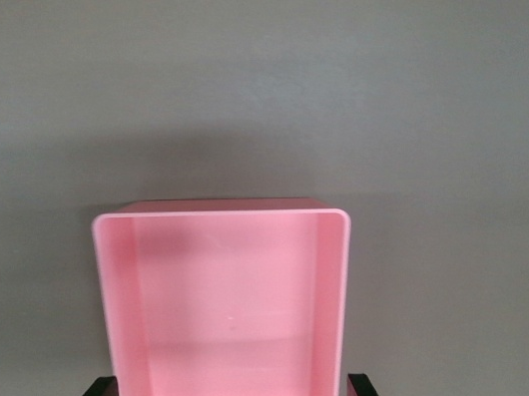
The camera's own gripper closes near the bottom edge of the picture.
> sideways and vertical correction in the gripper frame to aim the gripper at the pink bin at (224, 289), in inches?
1.2 in left, then 1.6 in down
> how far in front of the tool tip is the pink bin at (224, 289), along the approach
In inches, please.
~12.8 in
